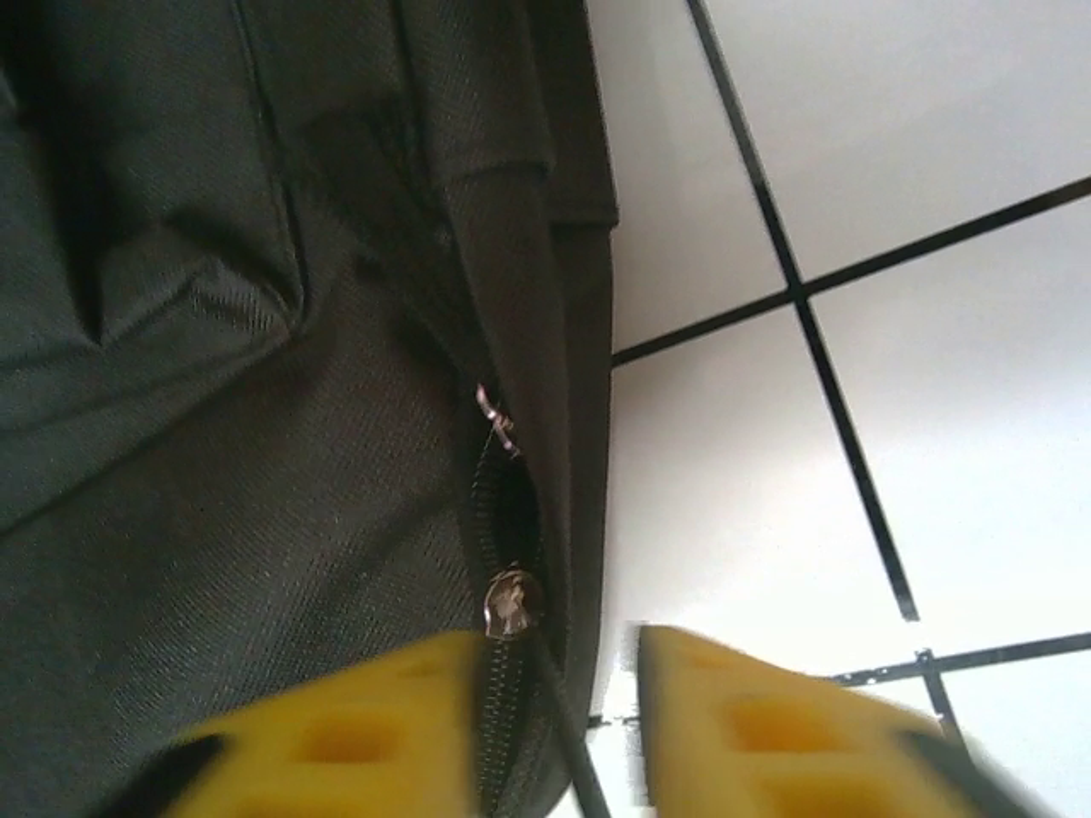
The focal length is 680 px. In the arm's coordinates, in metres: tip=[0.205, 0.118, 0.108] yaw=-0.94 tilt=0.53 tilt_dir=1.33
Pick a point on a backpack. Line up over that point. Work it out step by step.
Backpack: pixel (304, 230)
Going straight down, the gripper lands at: (575, 646)
Gap right in the image ~ -0.053 m
Gap up in the image ~ 0.067 m
Image right, in the arm's axes = (cos(yaw), sin(yaw)) = (cos(-0.94), sin(-0.94)) = (0.590, -0.808)
Image up, in the arm's axes = (-sin(yaw), cos(yaw)) = (0.808, 0.590)
Move = gap right * image right + gap up * image up = -0.053 * (0.590, -0.808) + 0.067 * (0.808, 0.590) = (0.023, 0.082) m
Goal = tip + move = (0.205, 0.118) + (0.023, 0.082) = (0.228, 0.200) m
Length of the move = sqrt(0.023**2 + 0.082**2) = 0.085 m
Lined up to begin with (within 0.02 m)? 0.085 >= 0.02, so no
